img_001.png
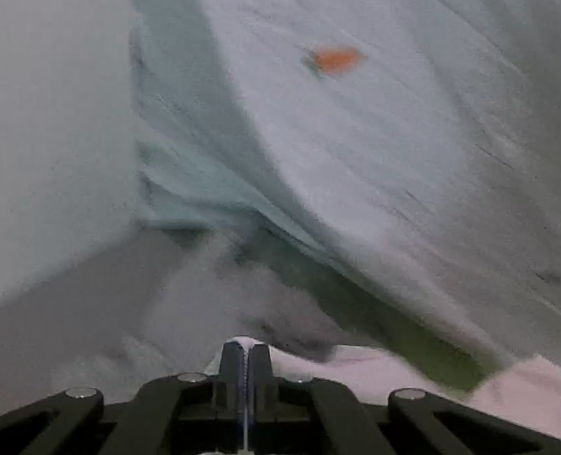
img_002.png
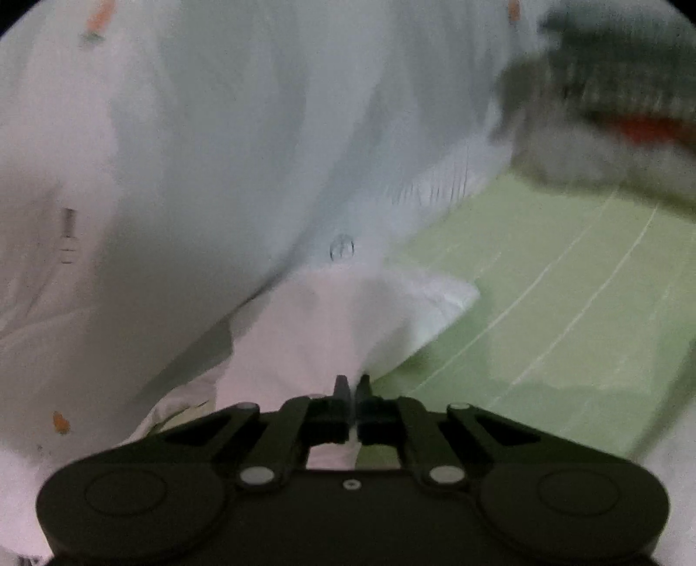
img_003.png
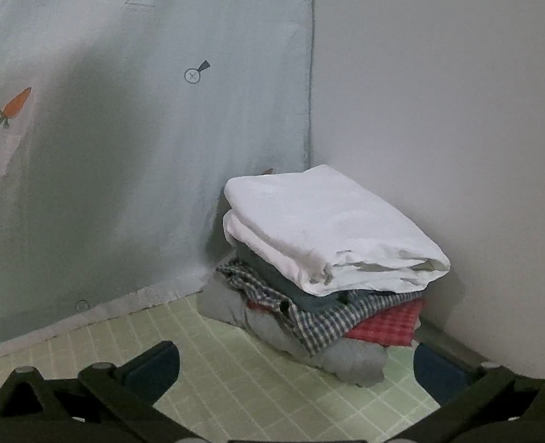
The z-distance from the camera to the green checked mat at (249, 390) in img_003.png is 42.5cm.
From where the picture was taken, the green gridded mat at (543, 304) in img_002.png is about 20.9cm away.
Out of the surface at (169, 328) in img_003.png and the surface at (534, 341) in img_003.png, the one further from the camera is the surface at (169, 328) in img_003.png.
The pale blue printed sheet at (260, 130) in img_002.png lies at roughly 24.2cm from the camera.
